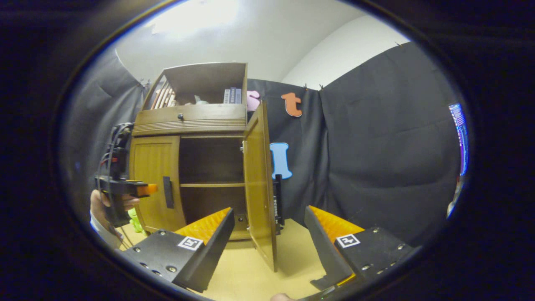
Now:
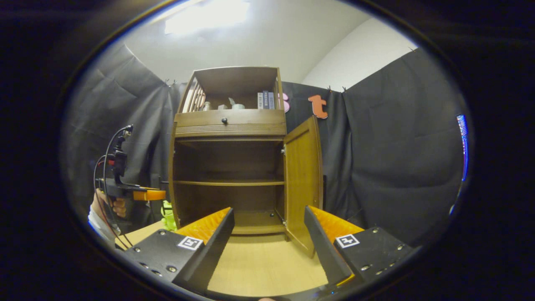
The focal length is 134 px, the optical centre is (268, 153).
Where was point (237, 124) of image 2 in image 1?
[194, 120]
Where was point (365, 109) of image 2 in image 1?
[343, 106]
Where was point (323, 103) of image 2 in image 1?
[298, 100]
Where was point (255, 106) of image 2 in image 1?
[219, 103]
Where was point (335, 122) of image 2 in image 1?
[309, 120]
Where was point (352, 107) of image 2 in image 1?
[328, 105]
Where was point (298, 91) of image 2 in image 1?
[271, 89]
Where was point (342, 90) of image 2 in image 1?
[318, 88]
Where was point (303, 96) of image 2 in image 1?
[276, 94]
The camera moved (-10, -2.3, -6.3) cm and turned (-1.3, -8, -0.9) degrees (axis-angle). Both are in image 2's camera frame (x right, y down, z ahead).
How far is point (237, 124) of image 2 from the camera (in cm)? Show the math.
Match in image 1: (194, 120)
Lens distortion: too large to triangulate
Depth ≈ 58.3 cm
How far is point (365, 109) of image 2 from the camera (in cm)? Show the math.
Match in image 1: (343, 106)
Lens distortion: too large to triangulate
Depth ≈ 96.6 cm
